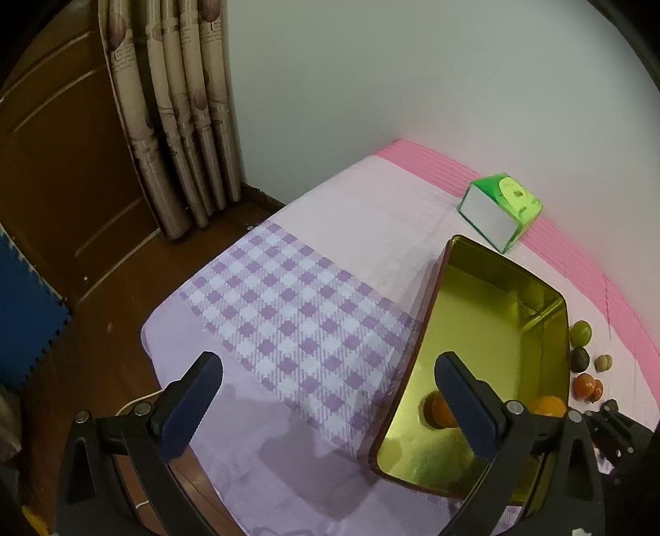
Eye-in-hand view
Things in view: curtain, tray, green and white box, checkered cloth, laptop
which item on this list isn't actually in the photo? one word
Laptop

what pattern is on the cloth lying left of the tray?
It has a purple and white checkered pattern.

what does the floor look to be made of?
It looks like dark brown wood or a wood-look laminate.

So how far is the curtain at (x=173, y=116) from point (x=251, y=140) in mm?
About 322 mm.

